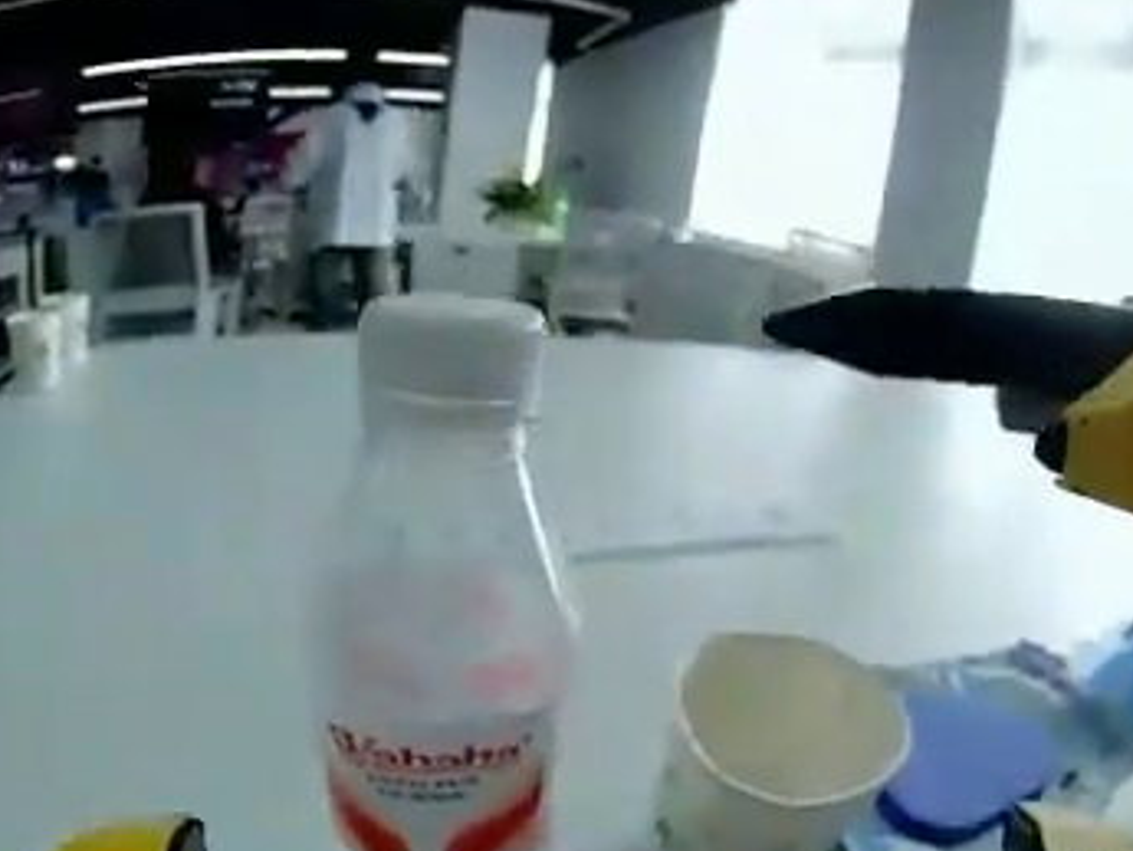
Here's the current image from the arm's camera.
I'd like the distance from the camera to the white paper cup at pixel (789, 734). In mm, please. 198 mm.
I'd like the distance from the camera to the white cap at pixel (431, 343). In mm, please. 103 mm.
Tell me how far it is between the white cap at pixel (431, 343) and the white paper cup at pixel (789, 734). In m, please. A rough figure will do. 0.16 m.
